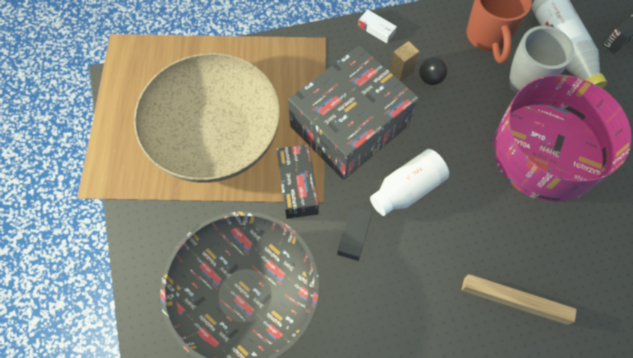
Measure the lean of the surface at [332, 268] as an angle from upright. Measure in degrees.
90
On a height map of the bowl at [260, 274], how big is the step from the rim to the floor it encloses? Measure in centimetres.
6
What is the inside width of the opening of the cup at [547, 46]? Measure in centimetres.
6
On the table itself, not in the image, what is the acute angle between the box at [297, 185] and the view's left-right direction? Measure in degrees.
81
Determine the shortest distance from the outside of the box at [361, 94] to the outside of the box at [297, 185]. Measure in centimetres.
1
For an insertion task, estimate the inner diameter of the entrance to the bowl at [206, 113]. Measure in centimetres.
19
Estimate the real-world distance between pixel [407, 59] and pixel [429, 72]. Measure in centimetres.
4
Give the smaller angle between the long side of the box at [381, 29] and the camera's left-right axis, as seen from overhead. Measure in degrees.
37
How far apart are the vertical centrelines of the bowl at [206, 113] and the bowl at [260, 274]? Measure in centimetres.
24
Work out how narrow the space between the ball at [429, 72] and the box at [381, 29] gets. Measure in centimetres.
7
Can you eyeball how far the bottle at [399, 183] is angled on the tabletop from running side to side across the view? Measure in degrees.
36
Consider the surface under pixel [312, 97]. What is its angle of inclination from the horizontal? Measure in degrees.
0
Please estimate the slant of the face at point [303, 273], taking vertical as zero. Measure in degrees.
40
